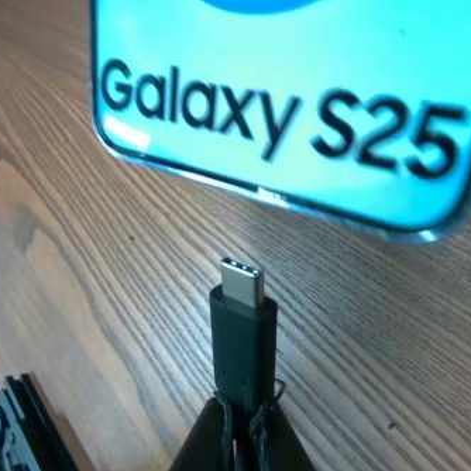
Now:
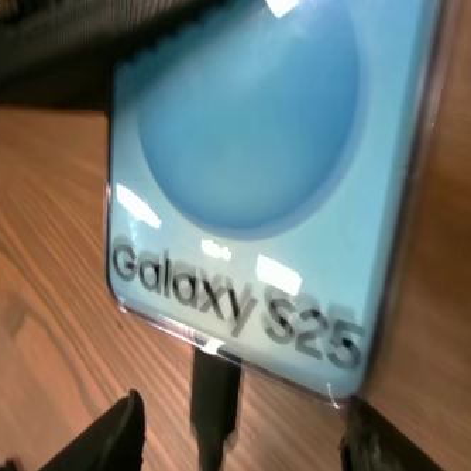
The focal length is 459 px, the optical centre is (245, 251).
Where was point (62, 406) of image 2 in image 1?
[74, 323]
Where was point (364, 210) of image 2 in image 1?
out of view
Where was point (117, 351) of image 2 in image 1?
[129, 265]
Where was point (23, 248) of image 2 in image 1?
[30, 157]
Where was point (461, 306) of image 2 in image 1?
out of view
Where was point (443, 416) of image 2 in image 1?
out of view
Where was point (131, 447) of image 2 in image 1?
on the gripper
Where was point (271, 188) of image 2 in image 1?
out of view
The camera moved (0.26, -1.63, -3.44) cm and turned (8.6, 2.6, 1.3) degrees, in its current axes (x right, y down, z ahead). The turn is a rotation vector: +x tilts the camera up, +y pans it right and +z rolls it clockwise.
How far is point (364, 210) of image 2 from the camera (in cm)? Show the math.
Match in image 1: out of view, so can't triangulate
Depth by eye ≈ 7.3 cm
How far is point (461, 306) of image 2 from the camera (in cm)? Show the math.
Match in image 1: out of view, so can't triangulate
Depth by eye ≈ 19.2 cm
